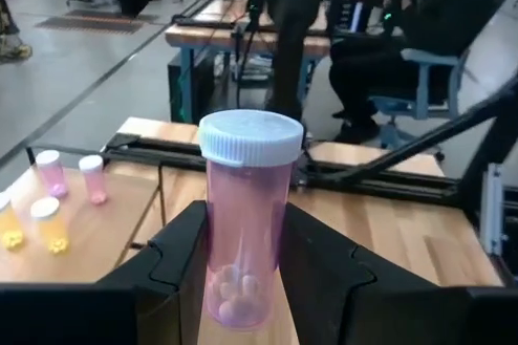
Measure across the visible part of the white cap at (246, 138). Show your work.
Physical span ~ 2.7 cm
Edge pixels: (198, 138), (301, 138)
Span in pixels = 301 - 198 = 103 px
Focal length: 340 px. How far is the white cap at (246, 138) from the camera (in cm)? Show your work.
Distance from the camera = focal length * physical span / span in pixels = 340 * 2.7 / 103 = 8.9 cm
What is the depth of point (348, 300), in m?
0.06
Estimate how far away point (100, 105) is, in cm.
284.1
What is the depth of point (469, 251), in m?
0.56
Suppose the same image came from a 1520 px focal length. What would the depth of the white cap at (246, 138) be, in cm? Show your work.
Distance from the camera = focal length * physical span / span in pixels = 1520 * 2.7 / 103 = 39.8 cm
